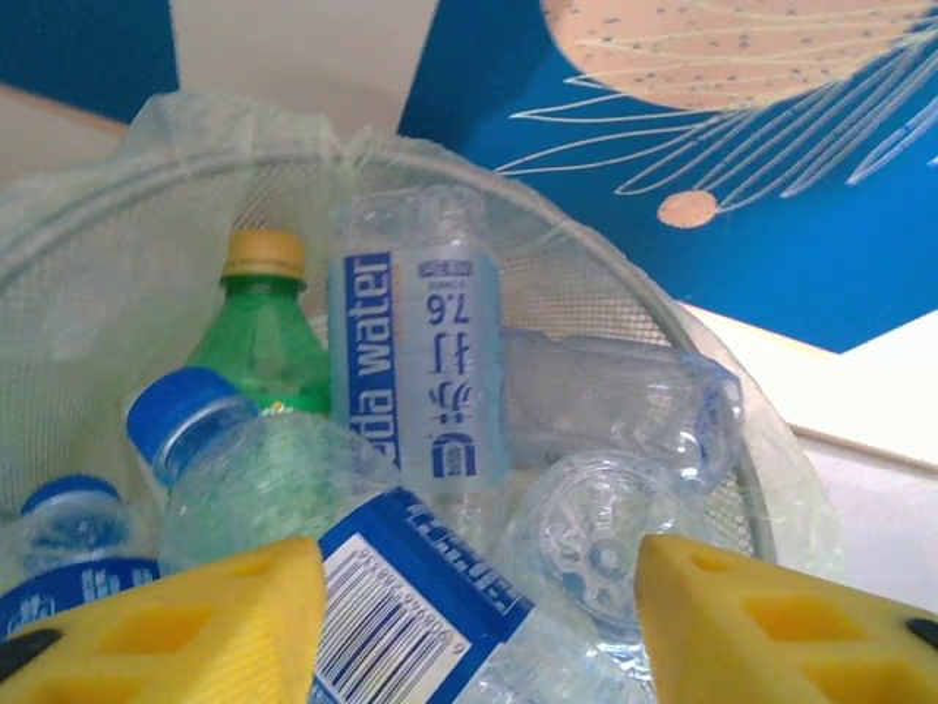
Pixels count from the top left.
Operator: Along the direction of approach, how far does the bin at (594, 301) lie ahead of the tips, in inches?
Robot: 5.6
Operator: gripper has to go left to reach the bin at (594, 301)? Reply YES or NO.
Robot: NO
